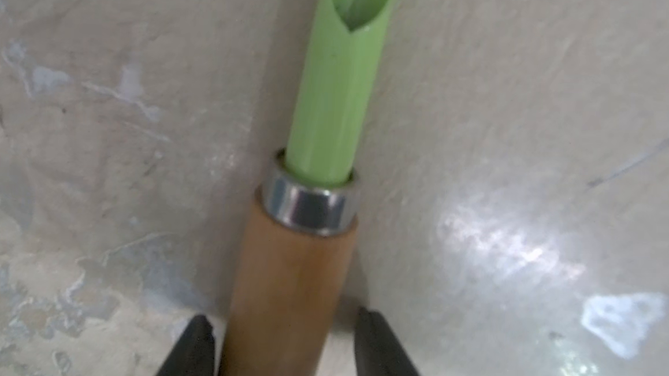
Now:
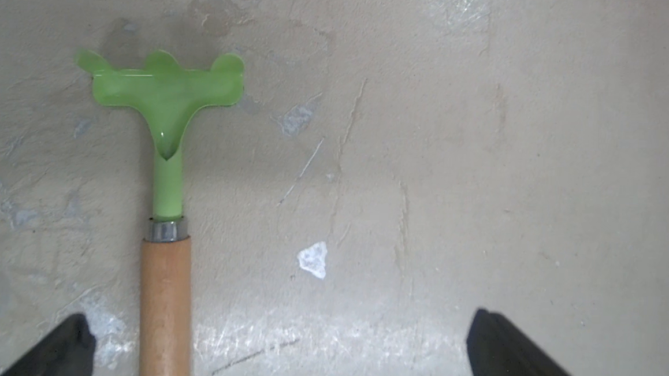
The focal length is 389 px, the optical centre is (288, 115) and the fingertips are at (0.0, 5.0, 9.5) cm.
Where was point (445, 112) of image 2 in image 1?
out of view
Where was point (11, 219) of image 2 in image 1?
[26, 79]
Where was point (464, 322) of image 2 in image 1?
out of view
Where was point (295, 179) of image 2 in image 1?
[657, 140]
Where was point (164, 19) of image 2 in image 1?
out of view
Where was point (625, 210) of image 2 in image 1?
out of view
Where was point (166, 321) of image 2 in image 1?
out of view
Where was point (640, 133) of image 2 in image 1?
out of view
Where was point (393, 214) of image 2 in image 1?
out of view
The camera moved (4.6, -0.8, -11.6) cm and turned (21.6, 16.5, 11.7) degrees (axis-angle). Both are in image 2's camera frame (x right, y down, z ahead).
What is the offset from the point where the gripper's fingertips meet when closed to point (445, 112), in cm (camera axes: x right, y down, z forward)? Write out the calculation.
Same point in image 1: out of view, so can't triangulate
Estimated depth ~ 21.9 cm
Right of the camera = (x - centre x) * depth / focal length = (445 - 288) * 21.9 / 389 = 8.8 cm
Down from the camera = (y - centre y) * depth / focal length = (112 - 115) * 21.9 / 389 = -0.2 cm
From the fingertips = (right, down, depth) - fingertips = (8.8, -0.2, 21.9) - (0.0, 5.0, 9.5) = (8.8, -5.2, 12.4) cm
Would the fingertips close on that exact spot? no
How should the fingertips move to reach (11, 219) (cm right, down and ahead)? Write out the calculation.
Same point in image 1: (26, 79)
Lens distortion: small
With the camera's turn undone = (26, 79) rotated by (-21.6, -16.5, -11.7) degrees = (-201, 335)
Parallax in x = -201 - 11 = -212 px
Pixels from centre = -201 - 288 = -489 px
Depth = (focal length * move right - pixels from centre * move ahead) / parallax = (389 * 4.6 - (-489) * (-11.6)) / (-212) = (1789.4 - 5672.4) / (-212) = -3883 / (-212) = 18.3 cm
Right of the camera ~ -13.0 cm
Down from the camera ~ 4.6 cm
From the fingertips = (right, down, depth) - fingertips = (-13.0, 4.6, 18.3) - (0.0, 5.0, 9.5) = (-13.0, -0.4, 8.8) cm
Would the fingertips close on that exact spot? no
